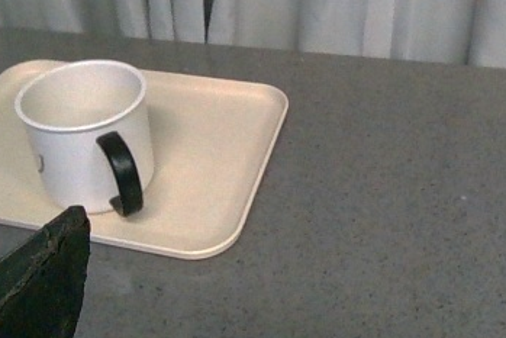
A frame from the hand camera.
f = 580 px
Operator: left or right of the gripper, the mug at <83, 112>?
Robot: left
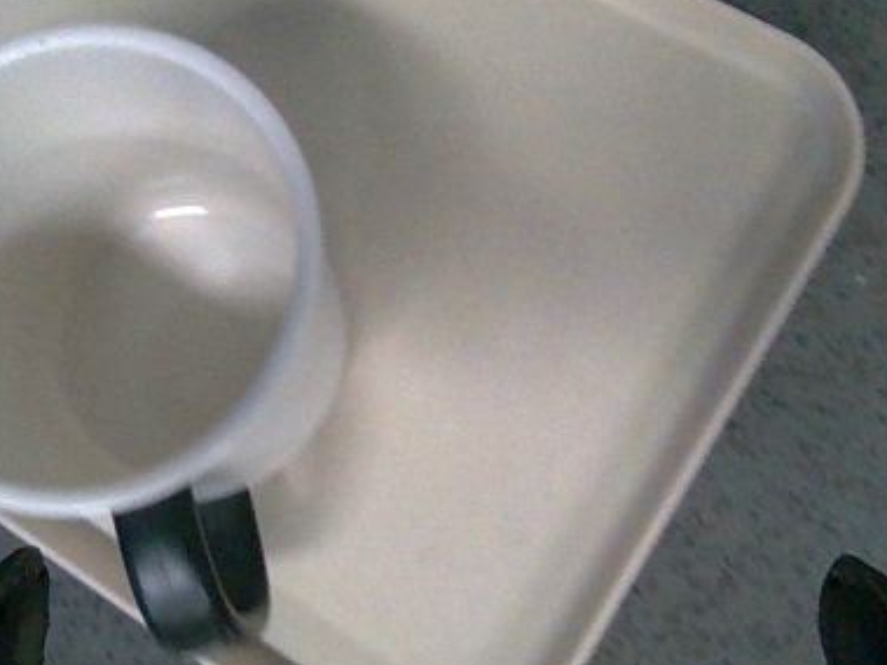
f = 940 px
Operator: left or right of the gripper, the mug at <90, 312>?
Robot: left
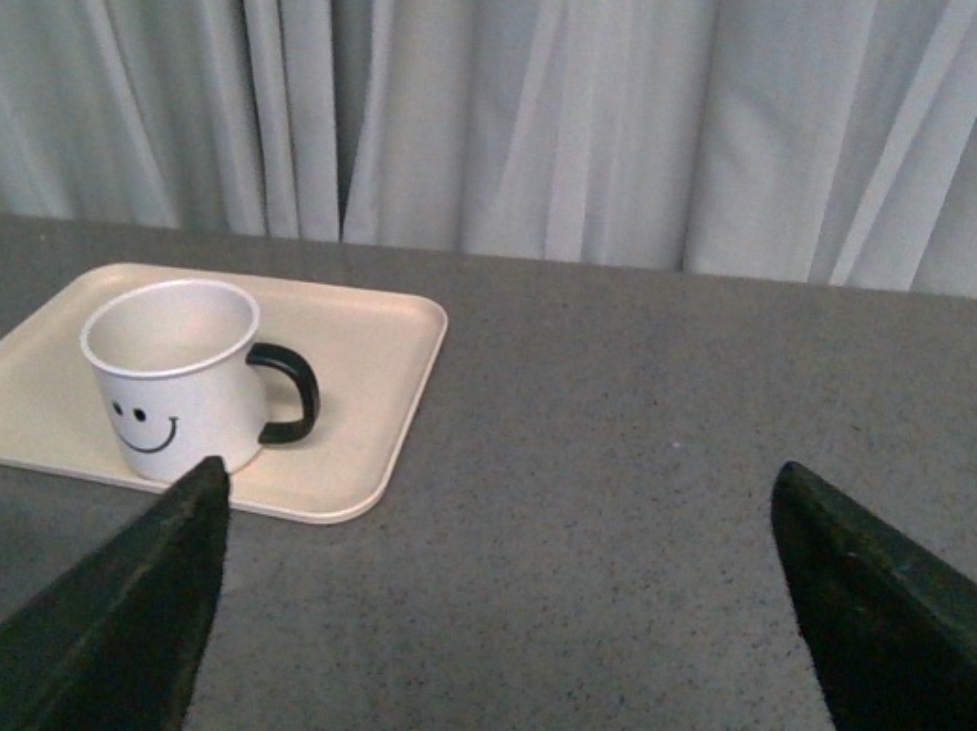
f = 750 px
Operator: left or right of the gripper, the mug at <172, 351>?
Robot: left
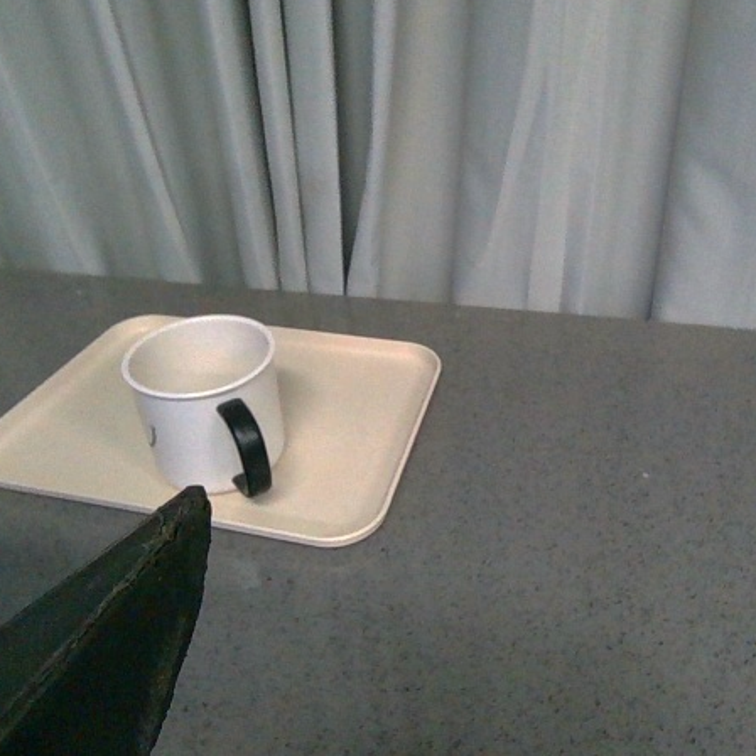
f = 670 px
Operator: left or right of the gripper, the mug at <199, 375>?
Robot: left
